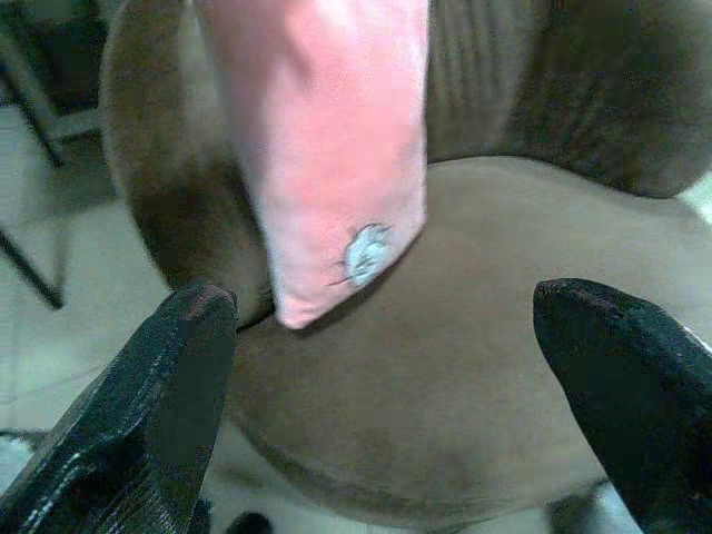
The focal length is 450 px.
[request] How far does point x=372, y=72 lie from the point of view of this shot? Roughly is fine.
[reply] Depth: 13 in.
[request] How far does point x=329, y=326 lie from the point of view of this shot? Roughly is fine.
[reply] Depth: 17 in.
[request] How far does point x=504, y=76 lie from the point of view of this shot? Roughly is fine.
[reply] Depth: 23 in.
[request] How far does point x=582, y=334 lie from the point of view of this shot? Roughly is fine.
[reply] Depth: 3 in.
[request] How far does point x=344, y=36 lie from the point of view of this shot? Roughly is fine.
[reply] Depth: 12 in.
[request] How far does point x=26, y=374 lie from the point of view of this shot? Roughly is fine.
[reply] Depth: 38 in.
